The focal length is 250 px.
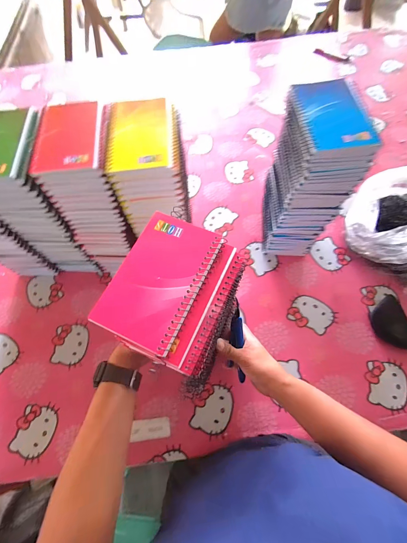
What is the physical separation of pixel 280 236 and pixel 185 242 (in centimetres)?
28.2

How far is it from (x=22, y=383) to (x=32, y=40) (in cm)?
249.4

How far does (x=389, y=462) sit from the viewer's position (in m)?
0.278

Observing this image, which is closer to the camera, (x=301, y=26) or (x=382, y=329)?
(x=382, y=329)

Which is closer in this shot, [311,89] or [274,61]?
[311,89]

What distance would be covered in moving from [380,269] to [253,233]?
0.914ft

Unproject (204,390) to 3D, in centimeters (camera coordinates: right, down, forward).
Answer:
(0.2, 22.1, 46.3)

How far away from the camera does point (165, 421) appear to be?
1.471 feet

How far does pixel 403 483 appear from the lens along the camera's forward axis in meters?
0.263

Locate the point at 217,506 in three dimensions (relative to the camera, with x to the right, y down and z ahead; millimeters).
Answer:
(13, 216, 230)

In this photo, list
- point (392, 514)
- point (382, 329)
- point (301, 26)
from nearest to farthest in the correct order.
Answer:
point (392, 514)
point (382, 329)
point (301, 26)

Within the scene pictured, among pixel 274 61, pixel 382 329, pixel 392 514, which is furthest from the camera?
pixel 274 61

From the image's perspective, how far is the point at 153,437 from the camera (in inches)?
17.27

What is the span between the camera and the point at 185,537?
21.5 centimetres

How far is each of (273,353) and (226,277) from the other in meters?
0.294

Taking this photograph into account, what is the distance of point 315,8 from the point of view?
193.2 centimetres

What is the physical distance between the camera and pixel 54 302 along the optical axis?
54.2cm

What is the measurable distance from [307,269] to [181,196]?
333 mm

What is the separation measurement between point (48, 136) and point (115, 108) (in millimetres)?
98

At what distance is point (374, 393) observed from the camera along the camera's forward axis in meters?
0.450

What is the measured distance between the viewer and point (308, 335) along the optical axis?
49.7cm

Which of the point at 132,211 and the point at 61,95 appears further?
the point at 61,95

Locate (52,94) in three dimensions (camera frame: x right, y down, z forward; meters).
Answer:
(-0.495, -0.581, 0.823)
